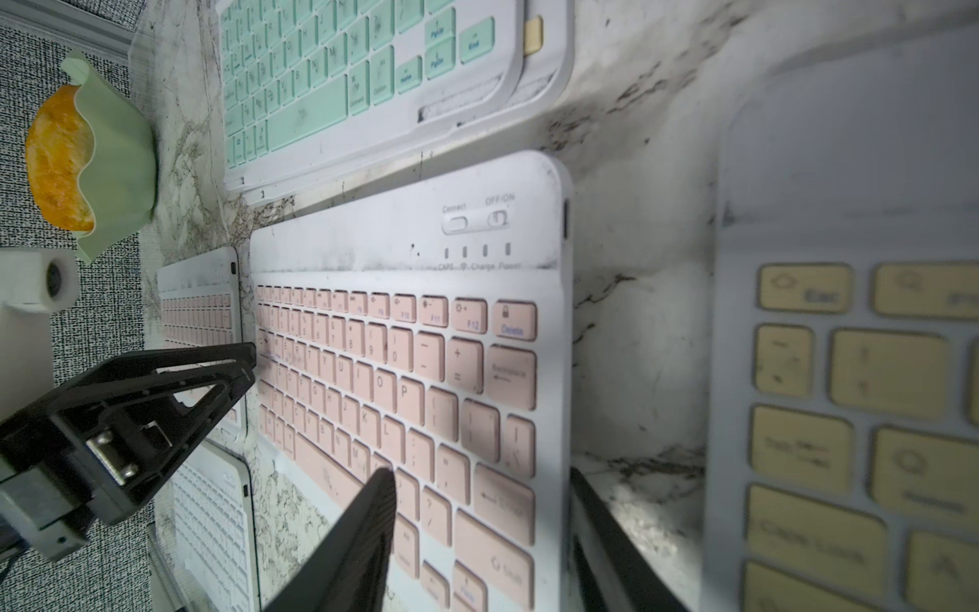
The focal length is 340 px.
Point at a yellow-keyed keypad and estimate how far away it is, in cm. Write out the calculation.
Pixel: (800, 444)
Edge pixels: (794, 484), (807, 414)
Apparent span = sqrt((807 - 794)^2 + (484 - 414)^2) = 71 px
Actual span: about 1.5 cm
Distance = focal length * actual span / apparent span = 340 * 1.5 / 71 = 7.2 cm
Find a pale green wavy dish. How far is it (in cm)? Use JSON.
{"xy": [117, 179], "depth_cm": 38.8}
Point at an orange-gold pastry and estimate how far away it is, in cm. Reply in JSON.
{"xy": [73, 149], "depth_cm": 35.9}
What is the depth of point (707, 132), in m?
0.084
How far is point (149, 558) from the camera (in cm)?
57.9
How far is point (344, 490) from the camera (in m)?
0.167
